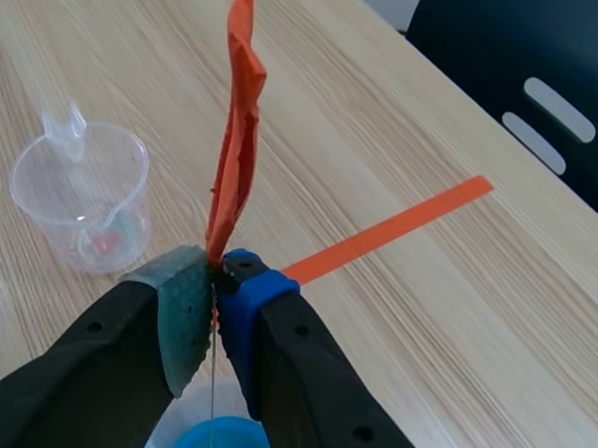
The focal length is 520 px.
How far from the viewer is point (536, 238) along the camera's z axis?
45.9 centimetres

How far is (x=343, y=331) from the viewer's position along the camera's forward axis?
1.286 feet

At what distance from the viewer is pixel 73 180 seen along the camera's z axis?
38.8cm

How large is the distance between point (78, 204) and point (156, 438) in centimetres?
19.2

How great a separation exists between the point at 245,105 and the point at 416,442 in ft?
1.030

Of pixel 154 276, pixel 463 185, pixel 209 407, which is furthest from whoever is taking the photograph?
pixel 463 185

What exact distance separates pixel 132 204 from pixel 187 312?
0.839ft

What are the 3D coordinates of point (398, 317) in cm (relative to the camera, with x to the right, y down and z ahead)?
(7.7, 7.3, 40.3)

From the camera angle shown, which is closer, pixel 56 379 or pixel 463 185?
pixel 56 379

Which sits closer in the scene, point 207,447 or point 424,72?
point 207,447

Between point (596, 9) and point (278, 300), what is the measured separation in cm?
61.3

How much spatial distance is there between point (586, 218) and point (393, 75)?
236mm

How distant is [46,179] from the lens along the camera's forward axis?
1.197ft

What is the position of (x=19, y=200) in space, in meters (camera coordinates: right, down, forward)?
(-0.185, -0.016, 0.331)

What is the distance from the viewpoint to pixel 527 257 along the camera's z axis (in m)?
0.446

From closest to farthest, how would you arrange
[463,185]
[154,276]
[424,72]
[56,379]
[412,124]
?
1. [56,379]
2. [154,276]
3. [463,185]
4. [412,124]
5. [424,72]

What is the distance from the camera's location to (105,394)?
0.262 feet

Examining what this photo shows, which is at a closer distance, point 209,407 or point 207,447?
point 207,447

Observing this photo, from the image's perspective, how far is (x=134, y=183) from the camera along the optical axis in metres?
0.394

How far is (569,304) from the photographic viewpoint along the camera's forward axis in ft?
1.387

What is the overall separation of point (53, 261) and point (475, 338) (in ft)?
1.105

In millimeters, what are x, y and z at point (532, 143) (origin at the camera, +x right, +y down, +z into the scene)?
(291, -100, 672)

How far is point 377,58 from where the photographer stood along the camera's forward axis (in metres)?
0.583
